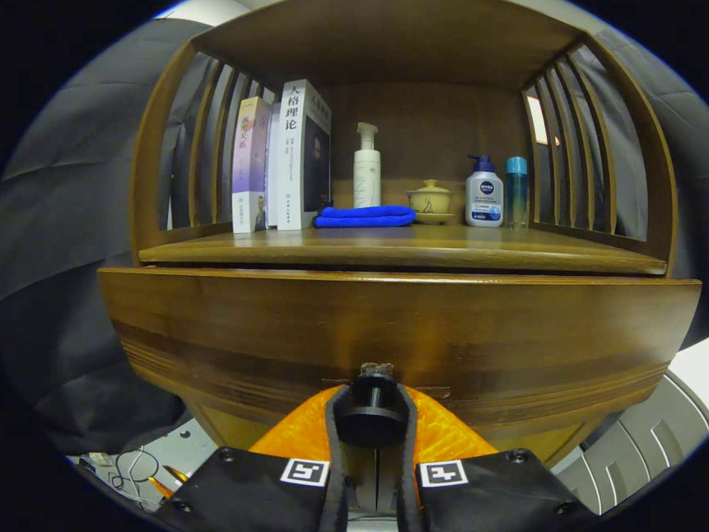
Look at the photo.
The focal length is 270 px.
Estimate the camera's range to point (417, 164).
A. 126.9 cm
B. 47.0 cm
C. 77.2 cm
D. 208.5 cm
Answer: B
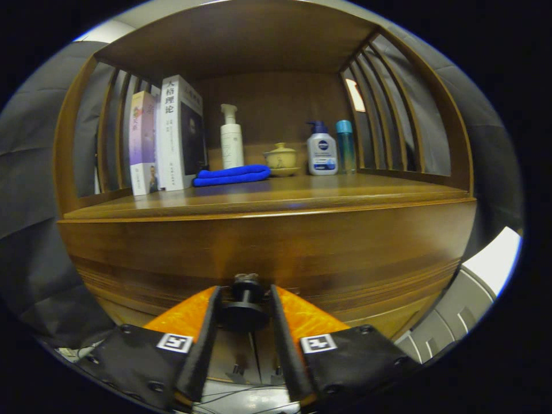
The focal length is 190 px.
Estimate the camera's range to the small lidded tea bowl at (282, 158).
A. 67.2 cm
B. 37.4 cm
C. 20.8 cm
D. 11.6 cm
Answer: B
